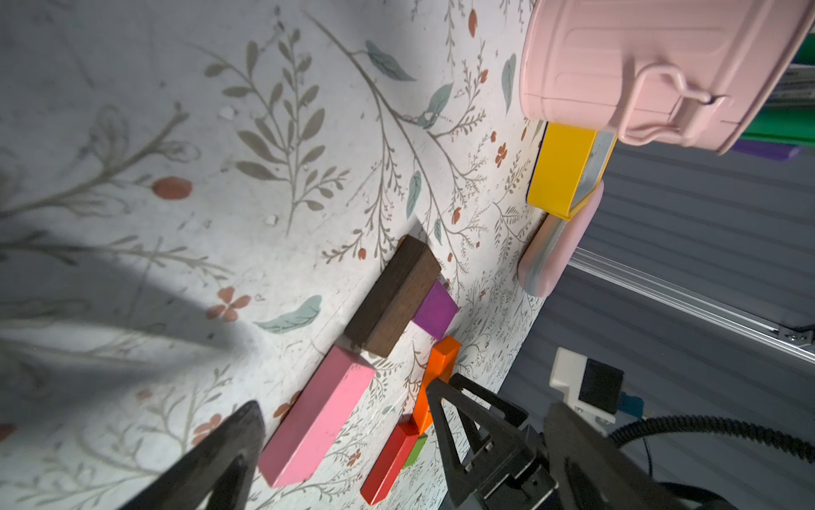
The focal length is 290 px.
To be level with the dark brown block, the gripper must still advance 55 mm.
Compared with the jaws, the orange bar @ column 445, row 349 is off to the right.
The left/right gap between the gripper fingers and the dark brown block measures 9 mm left.
Along the tool axis, the orange bar @ column 445, row 349 sits beyond the tool tip by 128 mm.
